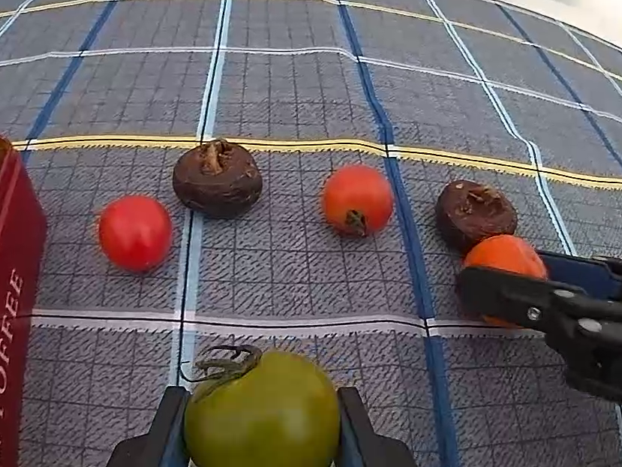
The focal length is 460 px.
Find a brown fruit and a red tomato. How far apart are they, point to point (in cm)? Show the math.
Brown fruit: pixel (217, 179), depth ≈ 19.8 cm
Red tomato: pixel (135, 233), depth ≈ 17.9 cm
Difference in the image plane ≈ 4.0 cm
Depth difference = 19.8 - 17.9 = 1.9 cm
Straight-line distance = √(difference in the image plane² + depth difference²) = √(4.0² + 1.9²) = 4.4 cm
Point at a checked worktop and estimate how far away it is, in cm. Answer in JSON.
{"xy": [289, 88], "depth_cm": 27.6}
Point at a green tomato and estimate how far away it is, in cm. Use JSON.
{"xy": [262, 426], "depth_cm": 9.5}
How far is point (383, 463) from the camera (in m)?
0.08
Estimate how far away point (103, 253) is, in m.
0.20
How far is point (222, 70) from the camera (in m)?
0.29
